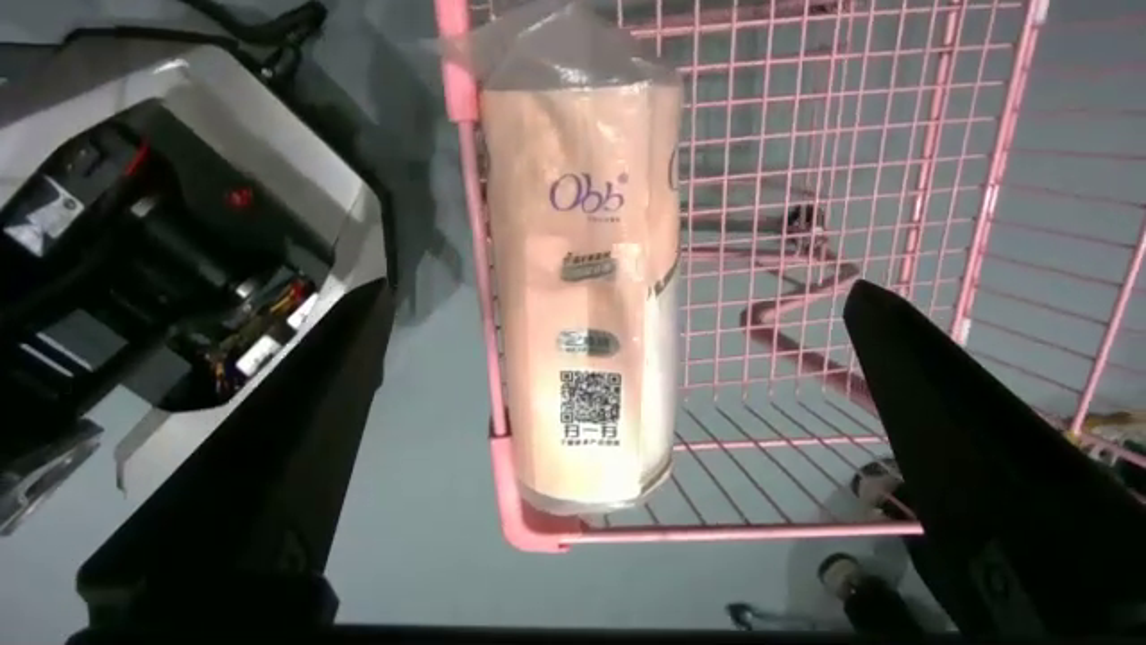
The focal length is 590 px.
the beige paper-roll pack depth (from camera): 21.1 cm
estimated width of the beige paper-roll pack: 7.5 cm
